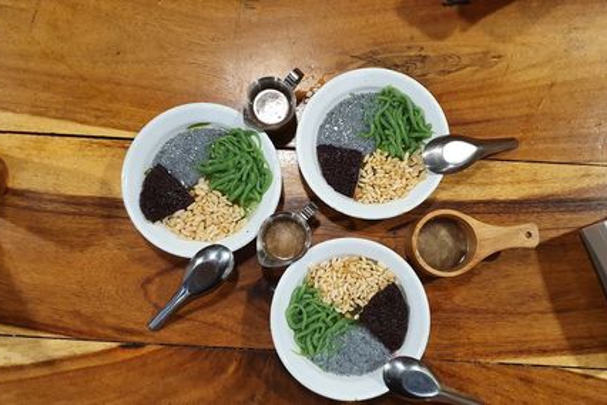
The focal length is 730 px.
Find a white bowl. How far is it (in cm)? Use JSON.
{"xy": [312, 370], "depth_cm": 78.0}
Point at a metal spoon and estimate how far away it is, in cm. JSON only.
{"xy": [460, 151], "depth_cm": 79.3}
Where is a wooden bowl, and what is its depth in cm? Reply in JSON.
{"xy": [472, 240], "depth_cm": 80.0}
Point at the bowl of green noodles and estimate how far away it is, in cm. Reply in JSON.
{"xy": [327, 324], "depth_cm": 78.6}
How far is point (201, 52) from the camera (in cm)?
85.8
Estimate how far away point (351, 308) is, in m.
0.797
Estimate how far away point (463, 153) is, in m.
0.793
